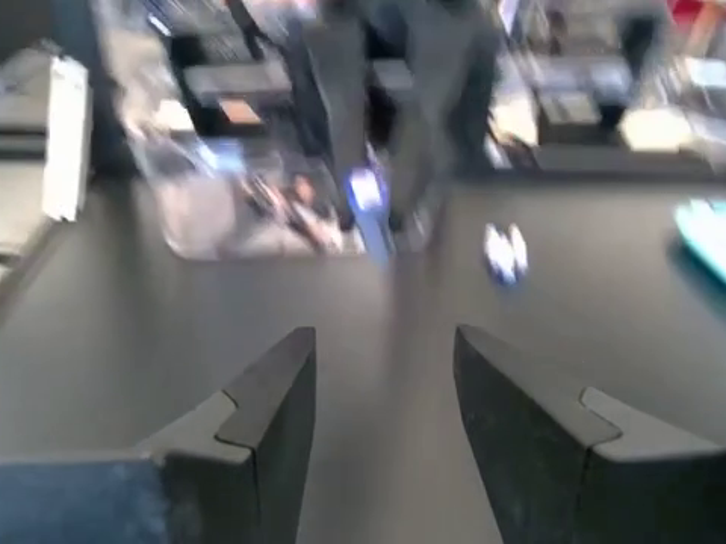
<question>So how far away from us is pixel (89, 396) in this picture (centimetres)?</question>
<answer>28.4 cm</answer>
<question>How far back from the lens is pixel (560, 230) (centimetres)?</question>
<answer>46.7 cm</answer>
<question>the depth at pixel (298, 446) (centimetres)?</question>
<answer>8.3 cm</answer>
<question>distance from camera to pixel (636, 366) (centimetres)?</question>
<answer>33.6 cm</answer>
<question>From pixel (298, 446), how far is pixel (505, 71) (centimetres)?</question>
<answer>16.0 cm</answer>
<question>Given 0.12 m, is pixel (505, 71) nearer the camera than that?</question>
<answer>no</answer>
